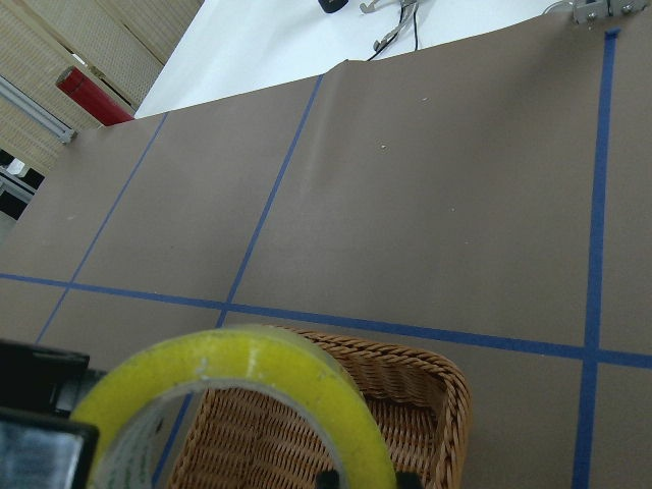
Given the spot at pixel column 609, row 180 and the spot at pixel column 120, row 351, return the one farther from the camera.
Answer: spot at pixel column 120, row 351
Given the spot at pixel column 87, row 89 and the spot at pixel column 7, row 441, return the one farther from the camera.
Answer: spot at pixel column 87, row 89
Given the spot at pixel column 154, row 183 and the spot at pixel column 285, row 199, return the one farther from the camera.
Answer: spot at pixel column 154, row 183
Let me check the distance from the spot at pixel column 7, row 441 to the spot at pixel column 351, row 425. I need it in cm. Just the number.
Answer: 9.8
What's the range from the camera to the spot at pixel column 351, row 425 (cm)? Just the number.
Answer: 15.8
